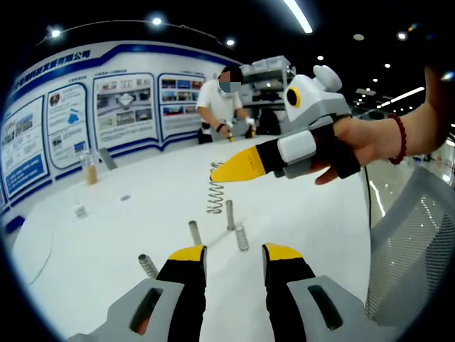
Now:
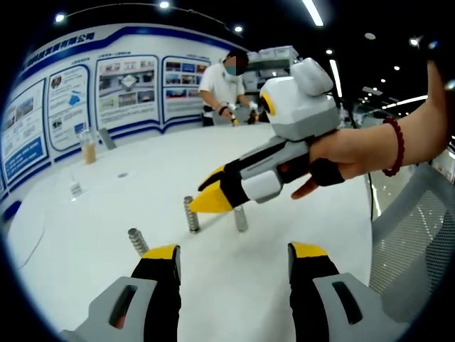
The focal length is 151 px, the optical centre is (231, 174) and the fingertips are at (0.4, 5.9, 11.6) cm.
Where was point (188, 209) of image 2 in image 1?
[192, 233]
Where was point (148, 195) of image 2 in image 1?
[153, 219]
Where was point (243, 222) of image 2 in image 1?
[244, 242]
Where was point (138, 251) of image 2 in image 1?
[149, 274]
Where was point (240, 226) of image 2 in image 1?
[242, 245]
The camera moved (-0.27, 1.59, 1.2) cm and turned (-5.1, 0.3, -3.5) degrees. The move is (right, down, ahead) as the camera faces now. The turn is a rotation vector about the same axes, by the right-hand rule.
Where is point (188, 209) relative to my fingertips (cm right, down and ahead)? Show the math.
Same point in image 1: (192, 233)
Lens distortion: small
Corrected for the turn = (192, 233) rotated by (5.1, -0.3, 3.5) degrees = (189, 216)
Parallax in y = 216 - 209 = 7 px, too small to triangulate
Depth ≈ 18.8 cm
Right of the camera ≈ -5.6 cm
Down from the camera ≈ 4.5 cm
Offset = (right, down, depth) - fingertips = (-5.6, 4.5, 18.8) - (0.4, 5.9, 11.6) = (-6.0, -1.4, 7.2) cm
Between the fingers? no
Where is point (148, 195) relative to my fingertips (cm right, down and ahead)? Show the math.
Same point in image 1: (153, 219)
Lens distortion: too large to triangulate
Depth ≈ 29.2 cm
Right of the camera ≈ -17.9 cm
Down from the camera ≈ 4.5 cm
Offset = (right, down, depth) - fingertips = (-17.9, 4.5, 29.2) - (0.4, 5.9, 11.6) = (-18.3, -1.4, 17.6) cm
Between the fingers? no
